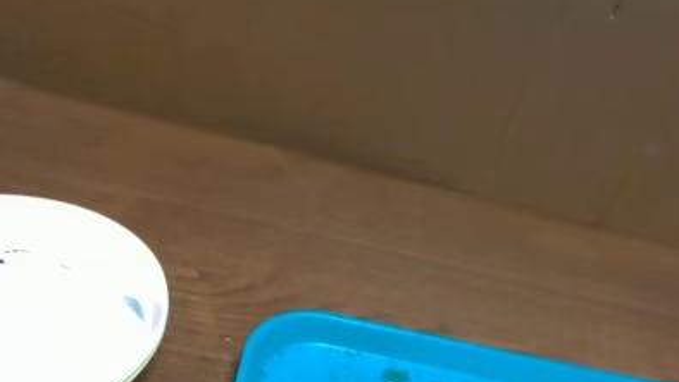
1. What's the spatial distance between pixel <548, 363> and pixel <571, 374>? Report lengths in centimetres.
1.7 cm
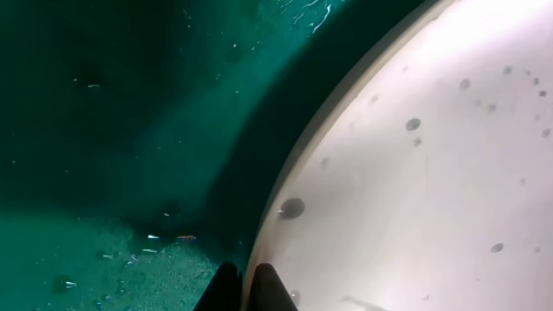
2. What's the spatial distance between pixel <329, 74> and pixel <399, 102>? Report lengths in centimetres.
1.9 cm
